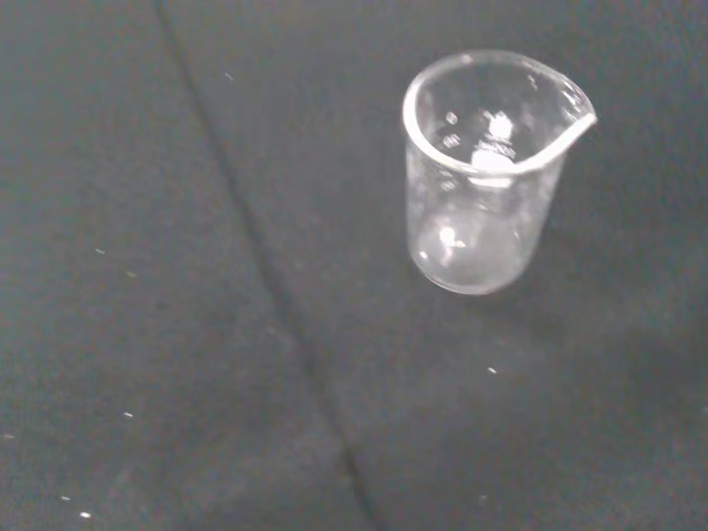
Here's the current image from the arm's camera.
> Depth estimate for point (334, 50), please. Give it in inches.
13.7 inches
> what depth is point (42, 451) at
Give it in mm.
240 millimeters
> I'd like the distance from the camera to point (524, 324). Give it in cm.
25.6 centimeters
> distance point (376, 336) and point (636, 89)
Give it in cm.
17.8 centimeters
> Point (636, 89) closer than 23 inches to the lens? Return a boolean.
true
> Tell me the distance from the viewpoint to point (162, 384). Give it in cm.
25.1 centimeters
